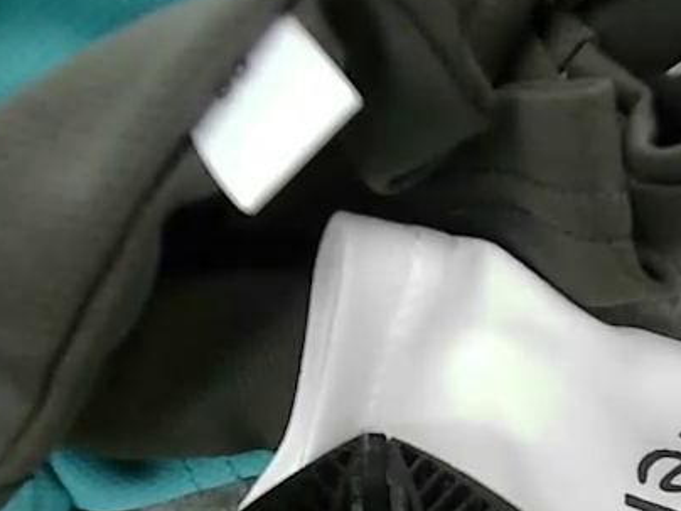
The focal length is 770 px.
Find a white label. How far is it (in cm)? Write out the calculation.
Location: (292, 98)
Opposite edges: (211, 172), (328, 55)
Span in the image = √((328 - 211)² + (172 - 55)²) = 165 px
Physical span ≈ 1.6 cm
Distance from the camera = focal length × physical span / span in the image = 770 × 1.6 / 165 = 7.5 cm
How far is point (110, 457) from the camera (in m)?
0.12
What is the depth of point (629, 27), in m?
0.12
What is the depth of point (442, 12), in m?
0.08
